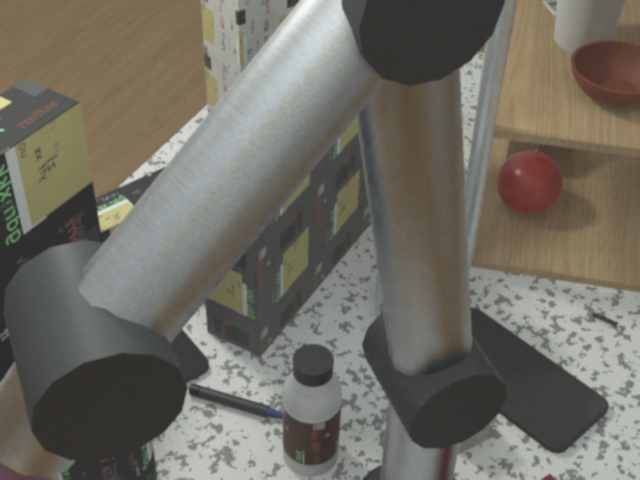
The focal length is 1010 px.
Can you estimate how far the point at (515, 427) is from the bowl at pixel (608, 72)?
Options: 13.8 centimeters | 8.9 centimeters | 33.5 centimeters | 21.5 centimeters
33.5 centimeters

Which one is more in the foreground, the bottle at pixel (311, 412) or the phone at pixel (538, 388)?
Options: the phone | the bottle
the bottle

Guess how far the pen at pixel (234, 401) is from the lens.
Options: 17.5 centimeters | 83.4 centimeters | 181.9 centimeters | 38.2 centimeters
83.4 centimeters

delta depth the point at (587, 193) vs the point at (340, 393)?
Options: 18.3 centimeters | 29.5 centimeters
29.5 centimeters

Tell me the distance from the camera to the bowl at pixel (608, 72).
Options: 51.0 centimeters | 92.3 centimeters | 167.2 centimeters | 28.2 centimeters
92.3 centimeters

